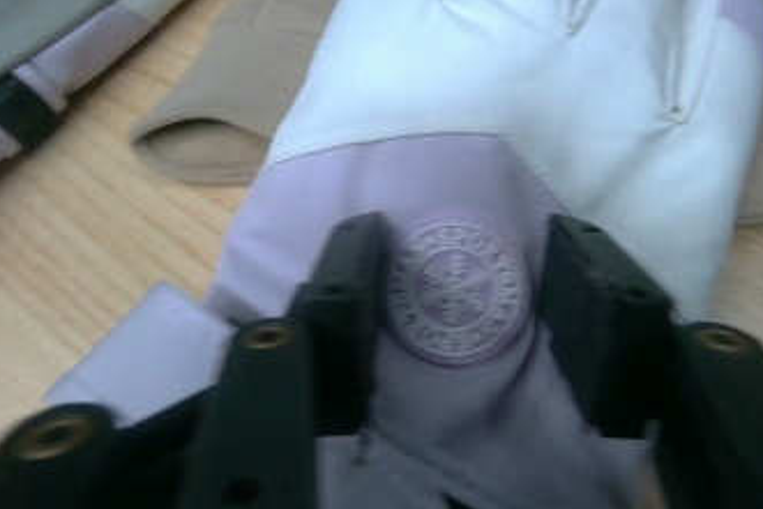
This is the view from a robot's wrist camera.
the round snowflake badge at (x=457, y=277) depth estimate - 9.0 cm
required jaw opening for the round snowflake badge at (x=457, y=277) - 2.5 cm
